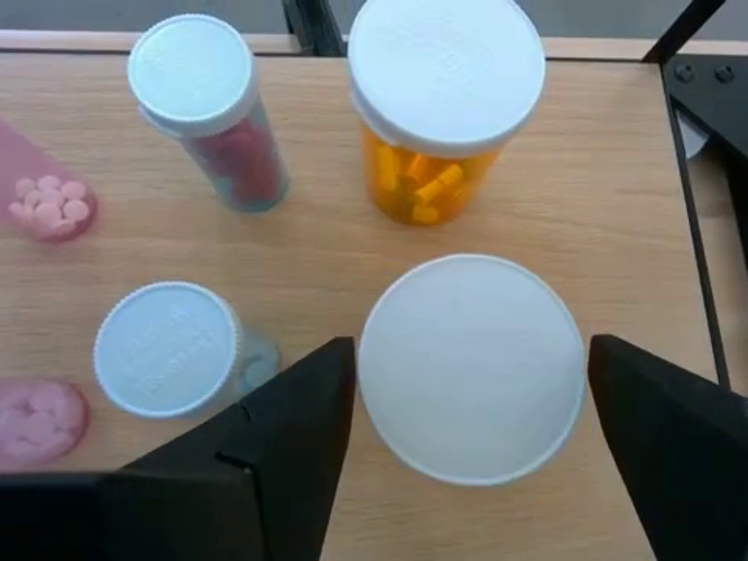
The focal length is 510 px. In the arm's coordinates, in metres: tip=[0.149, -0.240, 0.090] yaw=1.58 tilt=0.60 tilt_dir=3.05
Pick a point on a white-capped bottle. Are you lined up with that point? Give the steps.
White-capped bottle: pixel (471, 370)
Spot straight below the gripper: (486, 366)
Gap right in the image ~ -0.005 m
Gap up in the image ~ -0.002 m
Image right, in the arm's axes = (cos(yaw), sin(yaw)) = (cos(1.58), sin(1.58)) = (-0.009, 1.000)
Image up, in the arm's axes = (-sin(yaw), cos(yaw)) = (-1.000, -0.009)
Move = gap right * image right + gap up * image up = -0.005 * (-0.009, 1.000) + (-0.002) * (-1.000, -0.009) = (0.002, -0.005) m
Goal = tip + move = (0.149, -0.240) + (0.002, -0.005) = (0.151, -0.245) m
Distance to move = sqrt(0.002**2 + (-0.005)**2) = 0.005 m
Lined up (within 0.02 m)? 0.005 < 0.02, so yes
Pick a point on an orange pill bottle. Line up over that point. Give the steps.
Orange pill bottle: pixel (443, 116)
Spot straight below the gripper: (486, 366)
Gap right in the image ~ -0.011 m
Gap up in the image ~ 0.053 m
Image right, in the arm's axes = (cos(yaw), sin(yaw)) = (cos(1.58), sin(1.58)) = (-0.009, 1.000)
Image up, in the arm's axes = (-sin(yaw), cos(yaw)) = (-1.000, -0.009)
Move = gap right * image right + gap up * image up = -0.011 * (-0.009, 1.000) + 0.053 * (-1.000, -0.009) = (-0.053, -0.011) m
Goal = tip + move = (0.149, -0.240) + (-0.053, -0.011) = (0.096, -0.251) m
Distance to move = sqrt((-0.053)**2 + (-0.011)**2) = 0.054 m
Already lined up (within 0.02 m)? 0.054 >= 0.02, so no
